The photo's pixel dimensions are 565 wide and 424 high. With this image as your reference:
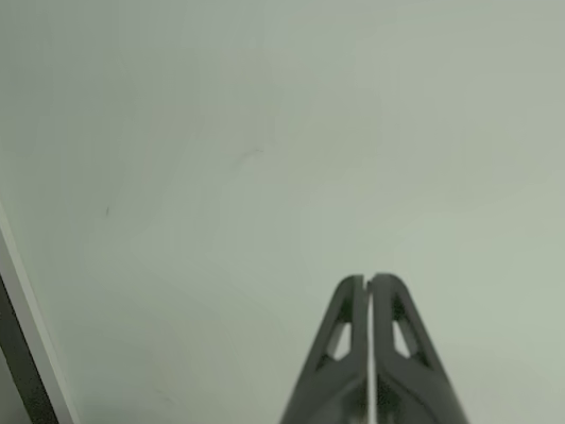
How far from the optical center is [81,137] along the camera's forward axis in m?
0.623

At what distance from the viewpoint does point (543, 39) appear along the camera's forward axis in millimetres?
500

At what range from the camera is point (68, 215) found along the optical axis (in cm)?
67.0

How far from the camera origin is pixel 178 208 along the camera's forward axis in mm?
642

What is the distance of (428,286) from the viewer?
634 mm

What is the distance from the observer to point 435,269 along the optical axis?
62.3 centimetres

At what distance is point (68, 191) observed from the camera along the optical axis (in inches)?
25.81

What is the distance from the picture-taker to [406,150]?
0.568m

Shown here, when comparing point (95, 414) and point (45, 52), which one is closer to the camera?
point (45, 52)

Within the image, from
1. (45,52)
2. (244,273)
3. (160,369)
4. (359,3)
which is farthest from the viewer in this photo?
(160,369)

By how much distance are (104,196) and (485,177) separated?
1.465ft

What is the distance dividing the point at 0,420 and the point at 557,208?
79.9 centimetres

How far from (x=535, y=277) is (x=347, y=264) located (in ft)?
0.777

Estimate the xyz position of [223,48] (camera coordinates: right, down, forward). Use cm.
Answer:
(-5.8, -16.7, 55.7)

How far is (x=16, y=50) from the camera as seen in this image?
59.2cm

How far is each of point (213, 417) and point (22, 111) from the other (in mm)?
486

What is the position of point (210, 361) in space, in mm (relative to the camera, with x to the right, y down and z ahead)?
(-99, 212, 738)

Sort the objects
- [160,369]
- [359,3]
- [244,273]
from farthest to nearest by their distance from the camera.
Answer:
[160,369], [244,273], [359,3]

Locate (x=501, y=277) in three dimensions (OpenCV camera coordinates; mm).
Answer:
(274, 82, 614)

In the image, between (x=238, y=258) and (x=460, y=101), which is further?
(x=238, y=258)

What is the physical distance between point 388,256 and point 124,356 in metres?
0.403

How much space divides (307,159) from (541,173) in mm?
264

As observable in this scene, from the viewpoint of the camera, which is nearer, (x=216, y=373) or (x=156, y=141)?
(x=156, y=141)
